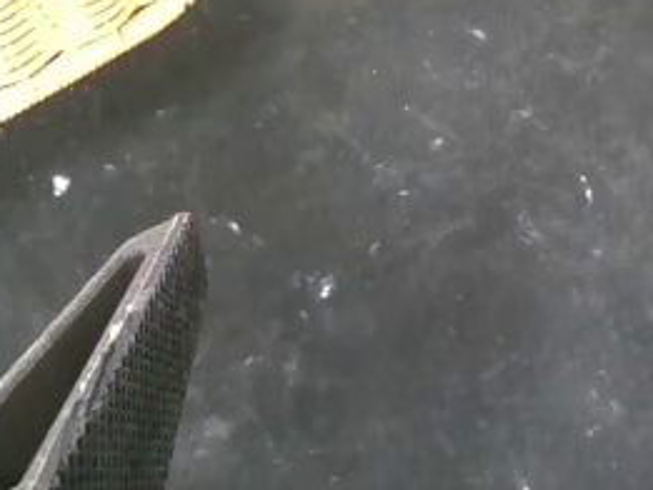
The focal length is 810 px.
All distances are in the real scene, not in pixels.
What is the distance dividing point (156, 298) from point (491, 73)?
0.225 meters

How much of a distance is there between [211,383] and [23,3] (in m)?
0.125

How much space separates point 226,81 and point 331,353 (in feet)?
0.348

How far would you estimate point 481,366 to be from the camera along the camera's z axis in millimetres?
254

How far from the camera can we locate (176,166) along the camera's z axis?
278 mm

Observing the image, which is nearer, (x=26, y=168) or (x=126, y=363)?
(x=126, y=363)

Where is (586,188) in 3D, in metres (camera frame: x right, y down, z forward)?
(0.094, -0.020, 0.282)

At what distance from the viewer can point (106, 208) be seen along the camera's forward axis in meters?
0.271

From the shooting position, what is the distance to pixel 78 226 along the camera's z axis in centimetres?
26.8

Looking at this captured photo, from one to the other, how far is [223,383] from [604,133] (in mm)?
163

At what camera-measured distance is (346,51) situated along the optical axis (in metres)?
0.301

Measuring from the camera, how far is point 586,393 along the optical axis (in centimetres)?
25.1

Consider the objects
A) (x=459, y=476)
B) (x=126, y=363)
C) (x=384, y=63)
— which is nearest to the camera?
(x=126, y=363)

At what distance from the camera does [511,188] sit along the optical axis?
0.281 metres

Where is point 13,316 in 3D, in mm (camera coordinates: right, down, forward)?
(-92, 21, 255)

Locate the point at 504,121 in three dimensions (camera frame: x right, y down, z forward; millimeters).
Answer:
(66, -46, 292)

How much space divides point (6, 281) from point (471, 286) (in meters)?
0.144

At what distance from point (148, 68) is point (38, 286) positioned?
0.281 ft

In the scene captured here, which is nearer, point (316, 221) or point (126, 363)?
point (126, 363)

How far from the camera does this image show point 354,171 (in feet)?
0.922

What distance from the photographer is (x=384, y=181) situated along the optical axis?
28.0 cm

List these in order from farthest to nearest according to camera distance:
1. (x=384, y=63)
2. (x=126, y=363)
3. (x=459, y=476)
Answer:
(x=384, y=63) → (x=459, y=476) → (x=126, y=363)
